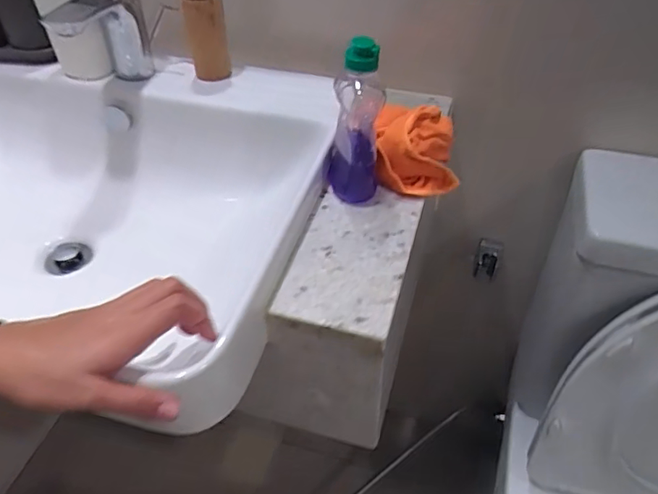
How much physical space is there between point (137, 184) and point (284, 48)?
0.987ft

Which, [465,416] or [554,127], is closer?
[554,127]

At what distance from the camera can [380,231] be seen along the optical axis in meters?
0.538

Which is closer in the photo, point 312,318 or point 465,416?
point 312,318

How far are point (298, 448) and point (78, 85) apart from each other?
0.948m

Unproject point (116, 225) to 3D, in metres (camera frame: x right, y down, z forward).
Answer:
(-0.281, -0.028, 0.712)

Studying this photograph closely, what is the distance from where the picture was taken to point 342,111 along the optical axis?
0.528 meters

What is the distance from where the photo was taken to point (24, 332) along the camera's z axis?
375 mm

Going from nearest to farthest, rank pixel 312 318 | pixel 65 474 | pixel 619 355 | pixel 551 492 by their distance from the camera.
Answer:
pixel 312 318 → pixel 619 355 → pixel 551 492 → pixel 65 474

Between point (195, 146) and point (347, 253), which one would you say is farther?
point (195, 146)

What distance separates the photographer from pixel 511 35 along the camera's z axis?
73.2 centimetres

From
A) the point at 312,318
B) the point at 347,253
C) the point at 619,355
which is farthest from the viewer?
the point at 619,355

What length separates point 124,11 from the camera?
64.5 cm

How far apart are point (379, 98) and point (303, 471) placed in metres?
1.012

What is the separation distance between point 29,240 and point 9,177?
89mm

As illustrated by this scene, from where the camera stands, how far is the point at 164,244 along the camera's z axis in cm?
69.6

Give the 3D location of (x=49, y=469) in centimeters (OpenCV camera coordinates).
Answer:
(-59.0, 46.8, 113.5)

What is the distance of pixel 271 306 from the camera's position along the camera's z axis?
0.468 metres

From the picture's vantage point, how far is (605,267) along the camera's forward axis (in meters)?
0.641

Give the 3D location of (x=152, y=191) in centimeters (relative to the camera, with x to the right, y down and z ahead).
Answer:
(-22.9, -7.2, 69.9)

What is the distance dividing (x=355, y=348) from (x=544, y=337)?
1.538 ft

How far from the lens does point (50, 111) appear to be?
70.9 centimetres

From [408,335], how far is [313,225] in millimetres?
614
